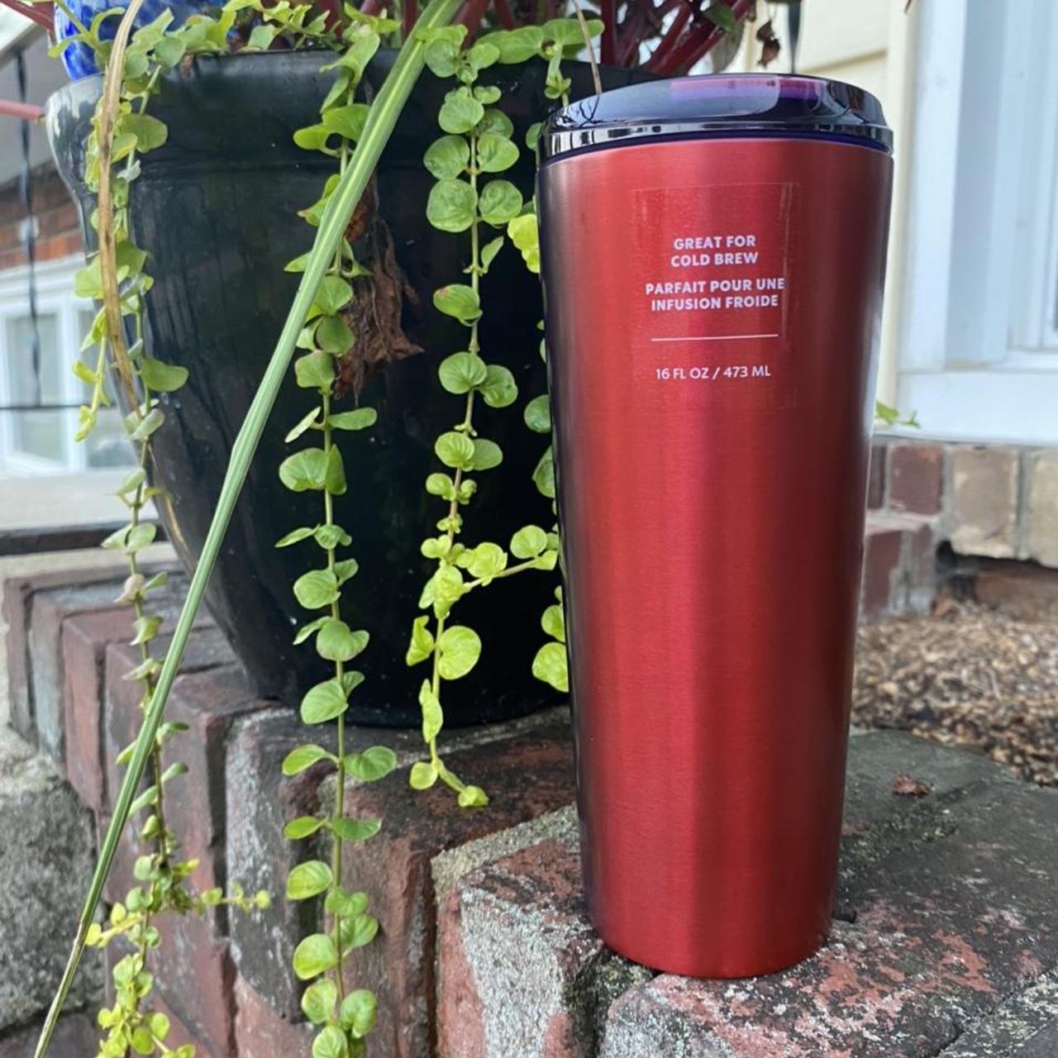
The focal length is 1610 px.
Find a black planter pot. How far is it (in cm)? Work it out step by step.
Position in the image: (233, 343)
Edge pixels: (222, 57), (455, 724)
Apparent span = √((455 - 222)² + (724 - 57)²) = 707 px
Actual span ≈ 22.8 cm
Depth = focal length × actual span / apparent span = 1610 × 22.8 / 707 = 51.9 cm
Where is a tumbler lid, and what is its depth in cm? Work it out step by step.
Position in the image: (718, 111)
Edge pixels: (547, 121), (880, 105)
Apparent span = √((880 - 547)² + (121 - 105)²) = 333 px
Actual span ≈ 7.9 cm
Depth = focal length × actual span / apparent span = 1610 × 7.9 / 333 = 38.2 cm
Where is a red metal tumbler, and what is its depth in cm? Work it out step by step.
Position in the image: (710, 494)
Edge pixels: (710, 977), (717, 82)
Apparent span = √((717 - 710)² + (977 - 82)²) = 895 px
Actual span ≈ 22.3 cm
Depth = focal length × actual span / apparent span = 1610 × 22.3 / 895 = 40.1 cm
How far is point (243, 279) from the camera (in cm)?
50.9
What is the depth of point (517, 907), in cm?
45.1
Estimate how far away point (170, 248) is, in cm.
51.2
